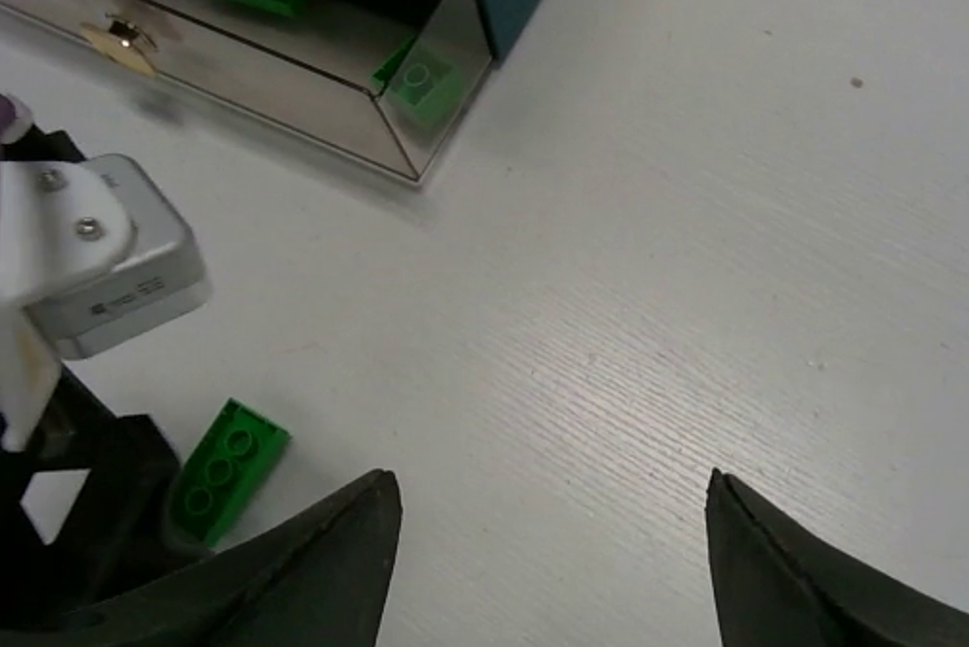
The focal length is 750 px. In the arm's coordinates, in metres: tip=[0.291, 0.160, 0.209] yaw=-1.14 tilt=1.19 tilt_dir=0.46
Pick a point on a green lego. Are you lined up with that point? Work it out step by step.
Green lego: at (240, 448)
Spot straight below the gripper: (603, 574)
Error right in the image ~ -0.172 m
Error up in the image ~ 0.057 m
Image right, in the arm's axes = (cos(yaw), sin(yaw)) = (cos(-1.14), sin(-1.14)) = (0.418, -0.909)
Image up, in the arm's axes = (-sin(yaw), cos(yaw)) = (0.909, 0.418)
Move = error right * image right + error up * image up = -0.172 * (0.418, -0.909) + 0.057 * (0.909, 0.418) = (-0.020, 0.180) m
Target = tip + move = (0.291, 0.160) + (-0.020, 0.180) = (0.271, 0.340) m
Length of the move = sqrt((-0.020)**2 + 0.180**2) = 0.181 m
Lined up (within 0.02 m)? 0.181 >= 0.02, so no
